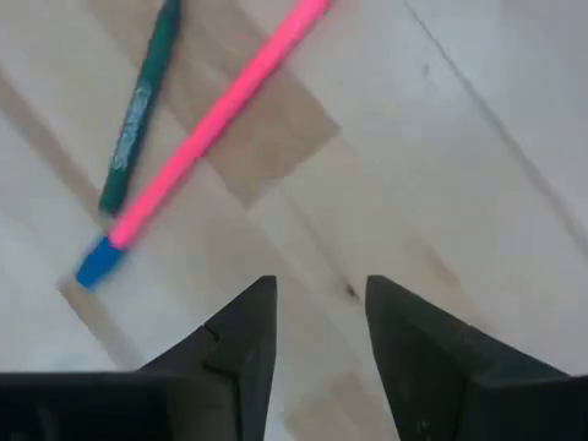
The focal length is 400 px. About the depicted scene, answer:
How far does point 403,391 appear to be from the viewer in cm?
8.1

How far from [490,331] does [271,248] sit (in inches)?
3.32

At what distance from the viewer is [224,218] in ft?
0.49

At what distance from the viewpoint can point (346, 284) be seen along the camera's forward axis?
148mm

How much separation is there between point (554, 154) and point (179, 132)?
13.1cm

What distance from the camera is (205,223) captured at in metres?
0.15

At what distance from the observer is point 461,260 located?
0.14 metres

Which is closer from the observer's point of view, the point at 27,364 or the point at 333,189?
the point at 333,189

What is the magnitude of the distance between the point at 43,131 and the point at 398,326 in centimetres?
15.4

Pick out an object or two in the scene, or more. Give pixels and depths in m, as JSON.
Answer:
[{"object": "dark green marker", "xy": [141, 109], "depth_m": 0.144}, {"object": "blue cap", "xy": [101, 262], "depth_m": 0.152}]

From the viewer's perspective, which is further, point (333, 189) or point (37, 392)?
point (333, 189)

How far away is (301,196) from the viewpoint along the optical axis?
5.73 inches

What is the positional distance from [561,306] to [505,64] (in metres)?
0.09

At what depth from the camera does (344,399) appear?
0.15 metres

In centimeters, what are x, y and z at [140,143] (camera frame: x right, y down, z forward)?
(-5.9, -2.9, 15.0)

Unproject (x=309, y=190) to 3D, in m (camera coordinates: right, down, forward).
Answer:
(0.005, -0.011, 0.145)

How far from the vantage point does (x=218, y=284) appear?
6.07 inches

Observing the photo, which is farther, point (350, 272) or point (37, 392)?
point (350, 272)
